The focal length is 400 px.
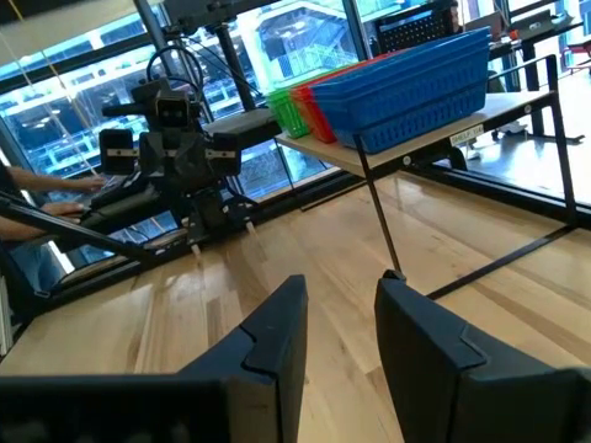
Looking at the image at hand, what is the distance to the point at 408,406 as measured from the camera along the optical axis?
81mm

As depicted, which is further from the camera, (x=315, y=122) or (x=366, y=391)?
(x=315, y=122)

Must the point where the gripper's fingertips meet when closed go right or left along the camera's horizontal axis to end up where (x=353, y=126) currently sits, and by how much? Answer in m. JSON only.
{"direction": "right", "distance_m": 0.038}

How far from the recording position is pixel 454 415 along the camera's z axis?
2.41 inches

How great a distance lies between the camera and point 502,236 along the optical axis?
0.445 metres

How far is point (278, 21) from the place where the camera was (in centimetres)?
313.5

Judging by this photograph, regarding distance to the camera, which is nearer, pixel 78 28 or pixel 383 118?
pixel 383 118

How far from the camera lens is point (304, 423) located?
12.04 inches

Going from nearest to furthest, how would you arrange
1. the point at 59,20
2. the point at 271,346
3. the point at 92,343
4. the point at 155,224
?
1. the point at 271,346
2. the point at 92,343
3. the point at 155,224
4. the point at 59,20

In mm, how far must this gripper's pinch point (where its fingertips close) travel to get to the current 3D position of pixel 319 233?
522

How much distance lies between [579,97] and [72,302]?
4.301 metres

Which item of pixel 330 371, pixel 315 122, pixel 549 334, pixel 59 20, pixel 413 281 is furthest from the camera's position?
pixel 59 20

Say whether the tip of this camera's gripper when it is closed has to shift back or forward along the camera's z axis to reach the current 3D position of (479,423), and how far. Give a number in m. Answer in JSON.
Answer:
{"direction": "back", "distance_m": 0.054}

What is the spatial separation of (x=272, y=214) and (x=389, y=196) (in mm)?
229

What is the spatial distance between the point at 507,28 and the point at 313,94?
2917 millimetres

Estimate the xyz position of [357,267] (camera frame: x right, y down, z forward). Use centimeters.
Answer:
(7.7, 5.7, 49.3)

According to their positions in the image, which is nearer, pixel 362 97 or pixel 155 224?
pixel 362 97

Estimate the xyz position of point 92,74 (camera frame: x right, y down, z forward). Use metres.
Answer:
(-1.561, -1.137, 3.122)

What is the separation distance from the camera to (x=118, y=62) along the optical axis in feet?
10.339

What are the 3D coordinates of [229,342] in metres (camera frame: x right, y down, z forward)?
(-0.011, 0.020, 0.068)

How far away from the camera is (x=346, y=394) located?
0.319 m

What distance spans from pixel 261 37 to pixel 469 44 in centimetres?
314.4

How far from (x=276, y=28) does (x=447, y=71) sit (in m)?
3.141

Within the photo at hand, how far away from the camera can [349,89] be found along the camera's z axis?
1.099ft

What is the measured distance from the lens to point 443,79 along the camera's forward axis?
1.148 ft

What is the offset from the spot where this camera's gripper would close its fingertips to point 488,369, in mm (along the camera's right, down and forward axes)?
(14, 3, -50)

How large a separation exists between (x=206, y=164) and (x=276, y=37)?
292.7 centimetres
